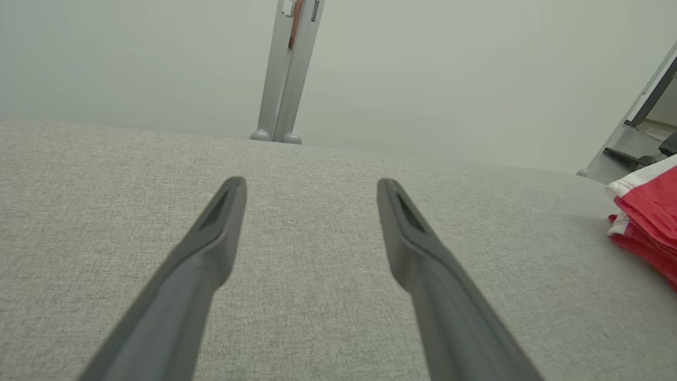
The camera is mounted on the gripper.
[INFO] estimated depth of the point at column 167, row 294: 6 centimetres
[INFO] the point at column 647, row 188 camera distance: 38 centimetres
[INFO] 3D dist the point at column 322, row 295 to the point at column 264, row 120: 52 centimetres
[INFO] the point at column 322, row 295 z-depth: 20 centimetres
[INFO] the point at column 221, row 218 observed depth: 8 centimetres
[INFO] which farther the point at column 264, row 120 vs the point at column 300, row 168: the point at column 264, row 120
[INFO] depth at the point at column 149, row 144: 30 centimetres
